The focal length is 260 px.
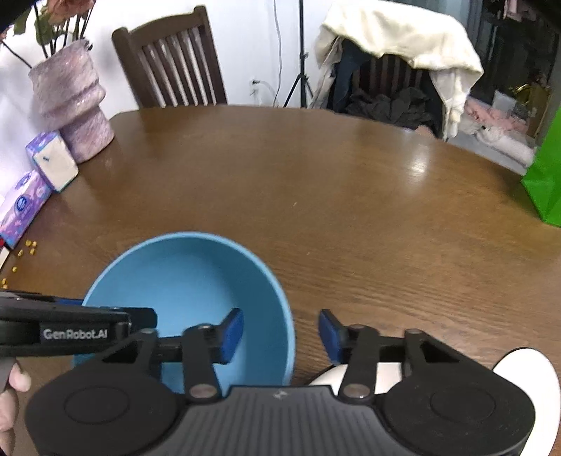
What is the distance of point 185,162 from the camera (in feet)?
1.148

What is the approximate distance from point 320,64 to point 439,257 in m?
1.067

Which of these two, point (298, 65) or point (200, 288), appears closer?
point (200, 288)

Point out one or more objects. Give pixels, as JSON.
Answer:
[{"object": "pink vase", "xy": [70, 105]}, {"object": "green bag", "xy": [547, 176]}]

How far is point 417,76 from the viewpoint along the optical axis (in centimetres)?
80.3

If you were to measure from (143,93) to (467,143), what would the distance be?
245.5cm

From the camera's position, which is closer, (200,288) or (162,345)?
(162,345)

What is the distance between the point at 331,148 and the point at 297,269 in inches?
8.07

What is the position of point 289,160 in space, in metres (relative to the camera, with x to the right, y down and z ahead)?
(0.011, -0.124, 0.336)

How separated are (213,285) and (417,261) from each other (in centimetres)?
19.7

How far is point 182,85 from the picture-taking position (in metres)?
0.709

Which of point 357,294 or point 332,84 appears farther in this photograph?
point 332,84

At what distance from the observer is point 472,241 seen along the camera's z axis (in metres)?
0.252

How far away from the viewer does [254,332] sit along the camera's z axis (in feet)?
0.536

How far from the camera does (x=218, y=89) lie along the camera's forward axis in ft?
2.833

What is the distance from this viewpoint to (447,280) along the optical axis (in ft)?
0.744

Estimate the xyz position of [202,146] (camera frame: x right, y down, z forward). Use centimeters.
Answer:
(-12.3, -16.6, 37.1)

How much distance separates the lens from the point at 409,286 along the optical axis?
0.226 metres
